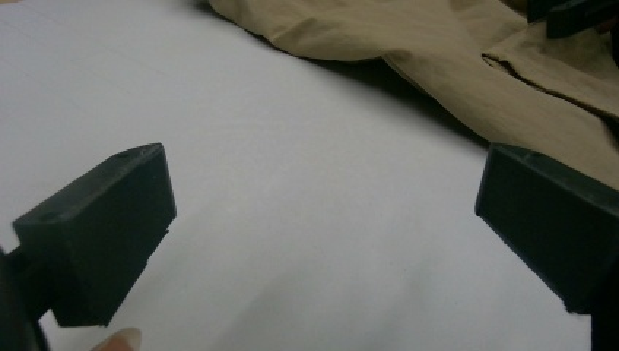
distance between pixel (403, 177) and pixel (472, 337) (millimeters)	86
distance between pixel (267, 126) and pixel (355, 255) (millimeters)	103
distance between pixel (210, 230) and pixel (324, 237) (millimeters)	52
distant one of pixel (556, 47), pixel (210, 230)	pixel (556, 47)
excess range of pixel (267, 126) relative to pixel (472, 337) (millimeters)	83
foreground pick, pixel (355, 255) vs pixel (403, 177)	pixel (355, 255)
